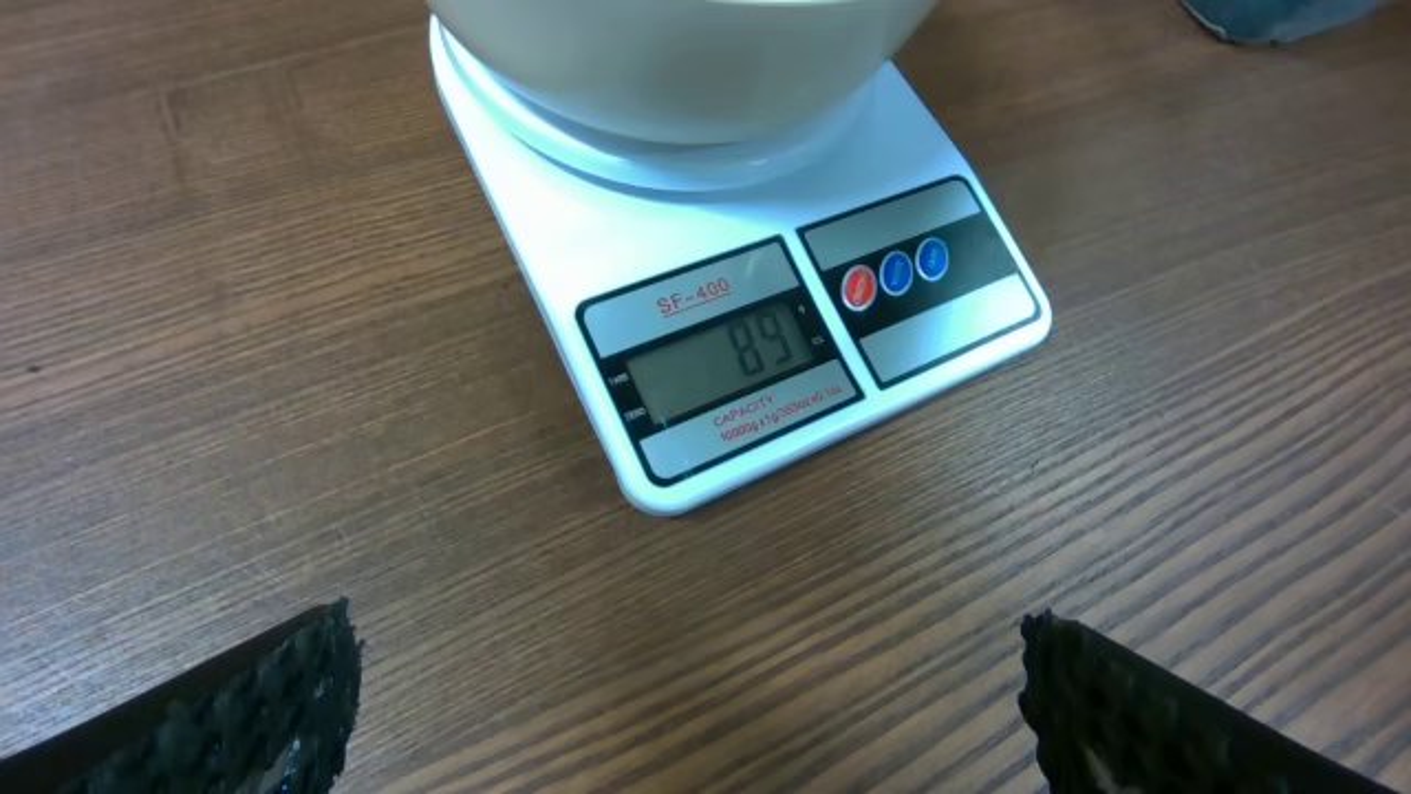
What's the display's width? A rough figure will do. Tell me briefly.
Probably around 2 centimetres.
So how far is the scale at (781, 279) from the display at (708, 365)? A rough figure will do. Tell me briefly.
Just about 4 centimetres.
